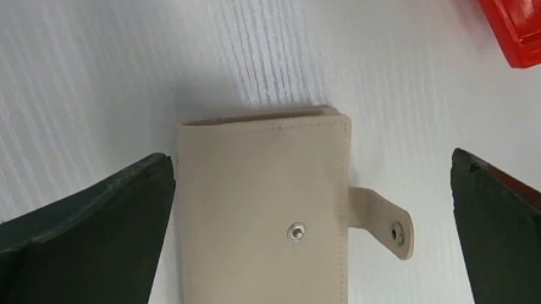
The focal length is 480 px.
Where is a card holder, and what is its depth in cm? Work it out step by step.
Position in the image: (266, 206)
Opposite edges: (180, 246), (411, 220)
Apparent size = sqrt((411 - 180)^2 + (246 - 220)^2) = 232 px
Actual size: about 9.6 cm
Distance = focal length * actual size / apparent size = 480 * 9.6 / 232 = 19.9 cm
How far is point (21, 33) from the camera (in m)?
0.167
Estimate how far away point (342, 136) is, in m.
0.214
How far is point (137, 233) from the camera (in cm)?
11.8
